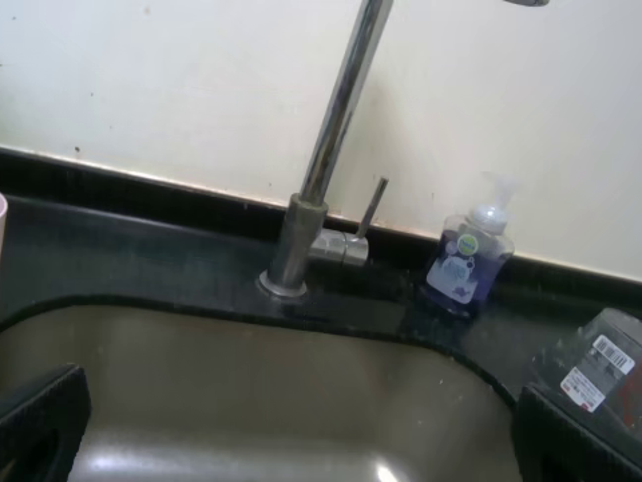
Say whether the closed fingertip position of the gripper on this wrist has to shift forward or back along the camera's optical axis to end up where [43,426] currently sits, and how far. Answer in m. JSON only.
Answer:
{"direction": "back", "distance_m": 0.022}

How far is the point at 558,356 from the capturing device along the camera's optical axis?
1.501 feet

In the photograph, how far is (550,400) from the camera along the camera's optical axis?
86 millimetres

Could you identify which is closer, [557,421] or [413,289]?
[557,421]

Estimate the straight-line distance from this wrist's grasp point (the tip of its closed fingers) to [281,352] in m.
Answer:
0.279

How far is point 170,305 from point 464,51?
1.269 feet

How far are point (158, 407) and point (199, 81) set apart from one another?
0.302 meters

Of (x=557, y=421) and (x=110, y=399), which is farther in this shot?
(x=110, y=399)

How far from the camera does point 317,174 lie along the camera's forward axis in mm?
385

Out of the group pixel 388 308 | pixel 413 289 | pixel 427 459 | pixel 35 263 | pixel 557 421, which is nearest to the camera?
pixel 557 421

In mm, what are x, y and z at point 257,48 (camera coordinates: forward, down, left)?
(424, -187, 62)

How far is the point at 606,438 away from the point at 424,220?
0.484 m

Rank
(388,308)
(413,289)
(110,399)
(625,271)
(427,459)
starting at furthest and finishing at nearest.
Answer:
(625,271)
(413,289)
(388,308)
(427,459)
(110,399)

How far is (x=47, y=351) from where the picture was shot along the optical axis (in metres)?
0.295

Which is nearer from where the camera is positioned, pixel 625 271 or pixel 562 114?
pixel 562 114

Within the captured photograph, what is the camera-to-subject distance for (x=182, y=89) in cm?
42.8

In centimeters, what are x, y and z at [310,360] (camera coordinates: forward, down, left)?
(37.8, 10.4, 0.9)

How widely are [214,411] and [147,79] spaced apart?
1.029ft

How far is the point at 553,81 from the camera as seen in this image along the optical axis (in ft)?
1.635

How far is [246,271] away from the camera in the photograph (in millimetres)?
435

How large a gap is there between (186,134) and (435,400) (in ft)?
1.171

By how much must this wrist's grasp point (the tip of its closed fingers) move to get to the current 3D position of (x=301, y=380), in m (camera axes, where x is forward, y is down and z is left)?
(0.275, 0.088, 0.013)

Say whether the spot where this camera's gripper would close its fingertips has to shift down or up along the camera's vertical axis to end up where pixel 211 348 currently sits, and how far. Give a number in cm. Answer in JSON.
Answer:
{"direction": "down", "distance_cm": 5.5}

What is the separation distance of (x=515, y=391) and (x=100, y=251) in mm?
396

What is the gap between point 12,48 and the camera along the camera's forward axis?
1.263 ft

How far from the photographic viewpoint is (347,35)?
434 mm

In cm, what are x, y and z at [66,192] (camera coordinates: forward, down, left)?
(43.4, -5.0, 26.0)
